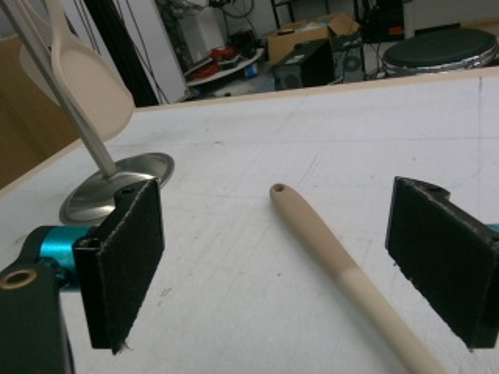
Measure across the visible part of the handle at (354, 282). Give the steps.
Physical size: about 1.4 cm
Edge pixels: (345, 290), (364, 274)
Size in the image = sqrt((364 - 345)^2 + (290 - 274)^2) = 25 px
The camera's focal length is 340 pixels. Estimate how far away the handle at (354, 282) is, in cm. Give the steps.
Distance from the camera = focal length * physical size / size in the image = 340 * 1.4 / 25 = 19.0 cm
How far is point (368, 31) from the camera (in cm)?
267.9
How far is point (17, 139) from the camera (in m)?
1.861
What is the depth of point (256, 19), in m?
3.419
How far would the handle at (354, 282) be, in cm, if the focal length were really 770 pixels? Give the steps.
Distance from the camera = focal length * physical size / size in the image = 770 * 1.4 / 25 = 43.1 cm
